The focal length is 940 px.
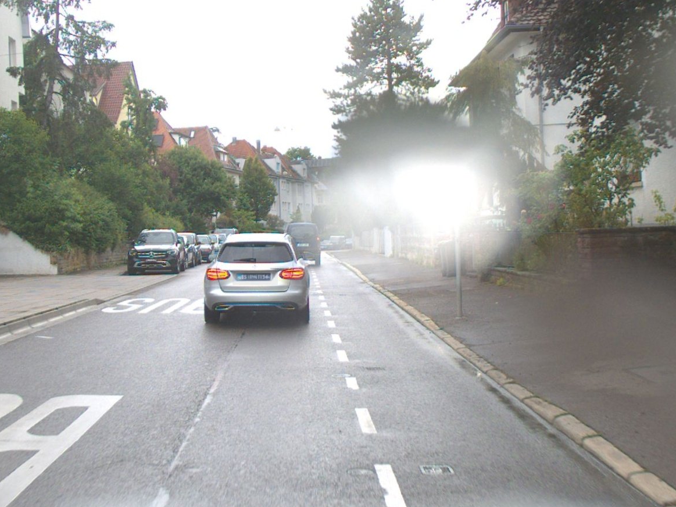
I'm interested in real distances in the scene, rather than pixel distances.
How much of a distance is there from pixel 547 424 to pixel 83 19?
37.3 meters

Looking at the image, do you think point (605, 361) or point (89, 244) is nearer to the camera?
point (605, 361)

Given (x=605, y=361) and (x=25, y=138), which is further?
(x=25, y=138)

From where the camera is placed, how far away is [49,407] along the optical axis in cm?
803

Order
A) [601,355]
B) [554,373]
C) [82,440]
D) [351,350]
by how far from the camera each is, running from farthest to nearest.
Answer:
[351,350], [601,355], [554,373], [82,440]

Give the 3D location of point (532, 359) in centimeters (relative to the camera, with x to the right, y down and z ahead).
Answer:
(210, 109, 1027)

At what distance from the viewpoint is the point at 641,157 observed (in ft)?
57.8

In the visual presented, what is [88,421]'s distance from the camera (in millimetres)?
7489

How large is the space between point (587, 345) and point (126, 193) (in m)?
36.3

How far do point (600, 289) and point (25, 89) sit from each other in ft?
129

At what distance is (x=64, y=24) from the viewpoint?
4027 cm

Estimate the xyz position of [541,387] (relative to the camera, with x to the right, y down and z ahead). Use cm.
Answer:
(187, 117, 872)

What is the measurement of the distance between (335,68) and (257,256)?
51.1 m

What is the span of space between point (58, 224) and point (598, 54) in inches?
1045

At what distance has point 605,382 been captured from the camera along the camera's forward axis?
27.9 feet

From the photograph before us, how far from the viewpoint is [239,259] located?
14453 millimetres

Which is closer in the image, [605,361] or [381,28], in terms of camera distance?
[605,361]

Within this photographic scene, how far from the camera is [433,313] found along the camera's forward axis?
15.5m

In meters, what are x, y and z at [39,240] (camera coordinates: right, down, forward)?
(-10.74, -0.45, 33.49)

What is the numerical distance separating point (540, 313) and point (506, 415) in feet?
22.6

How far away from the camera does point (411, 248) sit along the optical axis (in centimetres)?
3843

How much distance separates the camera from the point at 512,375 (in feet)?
31.2

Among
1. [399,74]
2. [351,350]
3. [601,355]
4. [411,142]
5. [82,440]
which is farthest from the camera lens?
[411,142]
